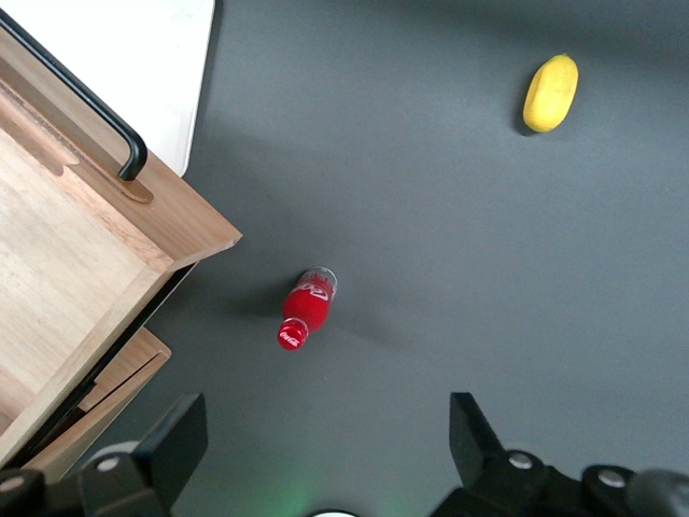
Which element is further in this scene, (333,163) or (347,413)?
(347,413)

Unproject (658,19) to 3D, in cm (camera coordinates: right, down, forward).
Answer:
(37.2, -28.8, 49.6)

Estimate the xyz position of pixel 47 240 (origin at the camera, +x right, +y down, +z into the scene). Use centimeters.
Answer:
(-27.6, -1.7, 37.6)

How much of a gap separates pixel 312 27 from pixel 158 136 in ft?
0.816

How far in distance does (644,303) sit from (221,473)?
0.703 m

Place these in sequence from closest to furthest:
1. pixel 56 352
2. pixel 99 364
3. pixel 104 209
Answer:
pixel 104 209
pixel 99 364
pixel 56 352

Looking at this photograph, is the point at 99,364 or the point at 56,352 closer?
the point at 99,364

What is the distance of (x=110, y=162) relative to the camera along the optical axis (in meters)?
0.299

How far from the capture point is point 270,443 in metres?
0.667

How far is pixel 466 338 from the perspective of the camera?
1.983 ft

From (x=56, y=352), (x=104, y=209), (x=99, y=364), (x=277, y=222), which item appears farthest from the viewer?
(x=277, y=222)

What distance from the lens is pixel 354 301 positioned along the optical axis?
601mm

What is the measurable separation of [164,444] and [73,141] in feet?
0.866

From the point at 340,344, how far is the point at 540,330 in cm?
29.1

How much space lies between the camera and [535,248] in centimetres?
56.8

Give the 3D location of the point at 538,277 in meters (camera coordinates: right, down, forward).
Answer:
(0.264, 0.026, 0.577)

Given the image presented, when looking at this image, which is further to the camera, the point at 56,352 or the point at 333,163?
the point at 333,163

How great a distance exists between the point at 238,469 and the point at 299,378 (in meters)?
0.203

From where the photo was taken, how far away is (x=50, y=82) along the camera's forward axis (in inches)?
12.20

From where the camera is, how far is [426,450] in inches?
25.72

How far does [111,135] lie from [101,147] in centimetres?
1.1

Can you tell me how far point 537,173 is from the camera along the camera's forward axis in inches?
21.45

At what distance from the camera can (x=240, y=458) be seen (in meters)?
0.678
